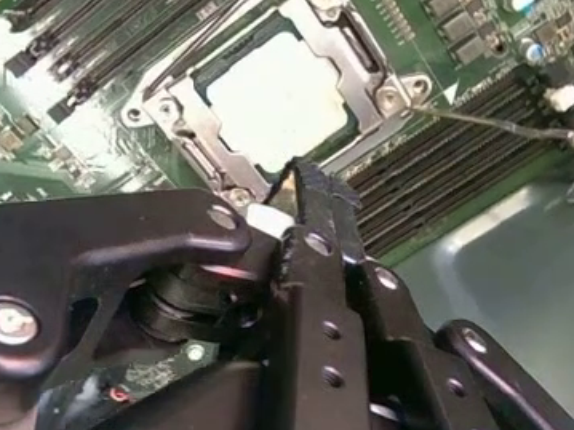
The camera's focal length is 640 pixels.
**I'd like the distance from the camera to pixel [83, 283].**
85 millimeters.

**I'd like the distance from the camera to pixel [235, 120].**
238 millimeters.

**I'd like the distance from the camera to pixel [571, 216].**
244 millimeters.

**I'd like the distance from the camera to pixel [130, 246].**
91 millimeters.

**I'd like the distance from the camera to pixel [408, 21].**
234 millimeters.

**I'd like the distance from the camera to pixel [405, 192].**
263 millimeters.

